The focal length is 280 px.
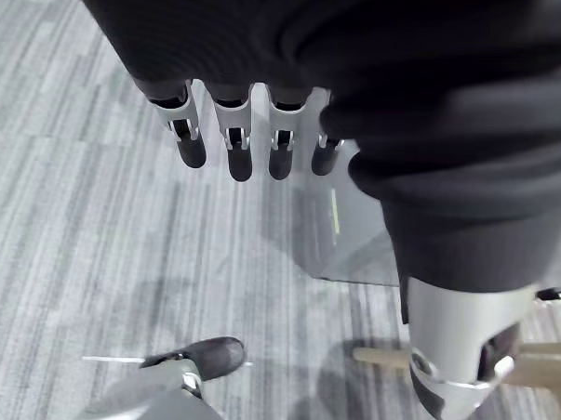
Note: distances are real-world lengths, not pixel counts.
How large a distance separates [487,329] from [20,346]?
718 mm

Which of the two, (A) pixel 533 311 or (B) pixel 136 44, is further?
(A) pixel 533 311

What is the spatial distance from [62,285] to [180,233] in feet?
0.77

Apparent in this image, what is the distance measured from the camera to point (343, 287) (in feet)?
2.07

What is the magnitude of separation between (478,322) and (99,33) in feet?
3.67

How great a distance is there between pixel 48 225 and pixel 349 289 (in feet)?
2.15

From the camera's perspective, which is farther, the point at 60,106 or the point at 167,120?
the point at 60,106

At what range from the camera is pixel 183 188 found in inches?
26.82

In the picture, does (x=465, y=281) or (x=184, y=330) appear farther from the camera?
(x=184, y=330)

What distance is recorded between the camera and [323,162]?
0.16 meters

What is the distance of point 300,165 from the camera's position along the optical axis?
29.65 inches

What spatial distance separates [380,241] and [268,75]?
438 mm

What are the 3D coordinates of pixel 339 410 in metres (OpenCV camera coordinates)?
(0.113, 0.387, 0.531)

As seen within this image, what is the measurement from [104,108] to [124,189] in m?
0.25

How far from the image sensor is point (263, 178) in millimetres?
720

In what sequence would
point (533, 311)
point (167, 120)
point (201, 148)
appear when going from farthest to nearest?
1. point (533, 311)
2. point (201, 148)
3. point (167, 120)

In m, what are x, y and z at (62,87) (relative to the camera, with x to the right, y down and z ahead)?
(-0.563, -0.316, 0.755)

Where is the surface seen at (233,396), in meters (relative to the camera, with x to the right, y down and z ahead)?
(-0.088, 0.347, 0.521)

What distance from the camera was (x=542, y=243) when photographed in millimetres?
52

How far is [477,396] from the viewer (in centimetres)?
7.9

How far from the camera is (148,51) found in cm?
7.4

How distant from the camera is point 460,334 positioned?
0.07 metres

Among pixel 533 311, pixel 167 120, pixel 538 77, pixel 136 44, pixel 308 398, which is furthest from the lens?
pixel 533 311
